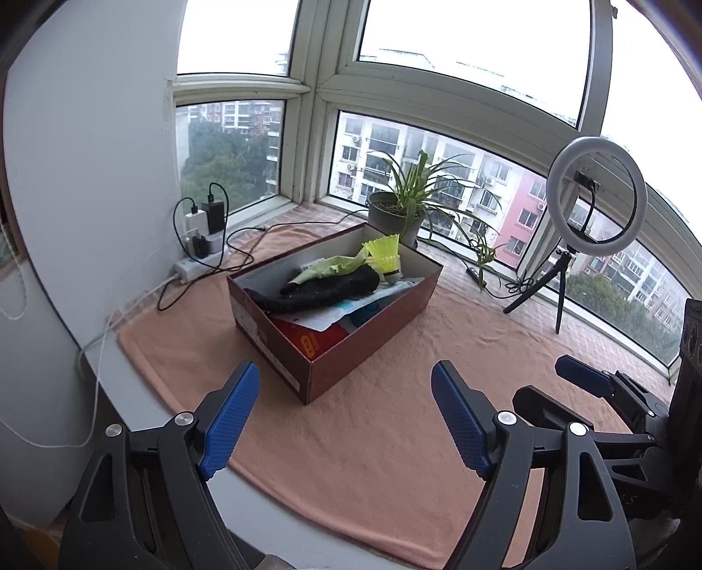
**Question:** What distance separates the power strip at (x=198, y=261) from the camera? Reply in plain English.
**Answer:** I'd say 46.6 cm.

**Question:** Estimate depth: the red packet at (x=312, y=340). Reply in plain English.
**Answer:** The camera is 37.5 cm from the red packet at (x=312, y=340).

**Question:** What's nearer the camera in this picture, the point at (x=159, y=146) or the point at (x=296, y=110)? Reply in plain English.
**Answer:** The point at (x=159, y=146), it seems.

**Question:** Is the gap between the camera and the point at (x=443, y=492) smaller than 54 cm?
**Answer:** Yes.

**Question:** is the pale green cloth at (x=329, y=270) nearer to camera compared to the point at (x=256, y=478)
**Answer:** No.

**Question:** How far apart, point to point, are the pale green cloth at (x=329, y=270) and the red packet at (x=312, y=340)? Reply in plain English.
**Answer:** I'd say 11.1 cm.

**Question:** What is the depth value of the point at (x=422, y=502)? Reply in plain English.
**Answer:** About 24.5 cm from the camera.

